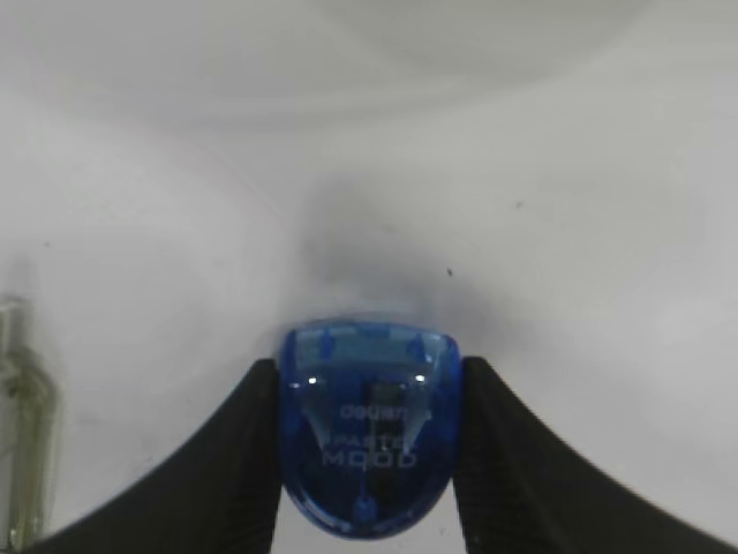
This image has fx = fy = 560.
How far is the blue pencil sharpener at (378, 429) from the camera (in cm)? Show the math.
Actual size: about 3.3 cm
Endpoints: (280, 429), (457, 429)
Apparent size = 457 - 280 = 177 px
Depth = focal length * actual size / apparent size = 560 * 3.3 / 177 = 10.4 cm
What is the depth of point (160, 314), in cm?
11.7
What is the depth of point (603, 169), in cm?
12.2
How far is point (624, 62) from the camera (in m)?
0.119
